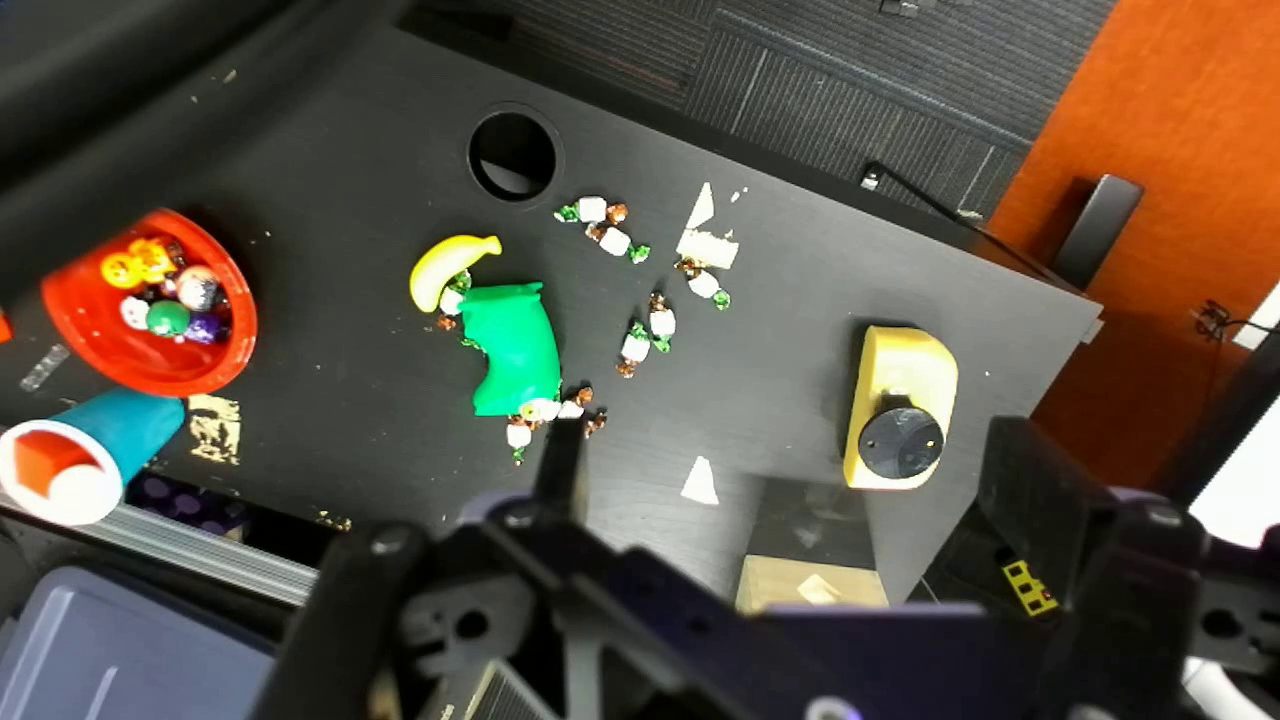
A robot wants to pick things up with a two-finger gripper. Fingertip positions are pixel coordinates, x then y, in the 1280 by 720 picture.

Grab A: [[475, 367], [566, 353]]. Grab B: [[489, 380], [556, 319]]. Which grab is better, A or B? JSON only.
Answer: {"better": "A", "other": "finger_hits_object"}

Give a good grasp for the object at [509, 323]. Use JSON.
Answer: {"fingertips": [[472, 348], [572, 352]]}

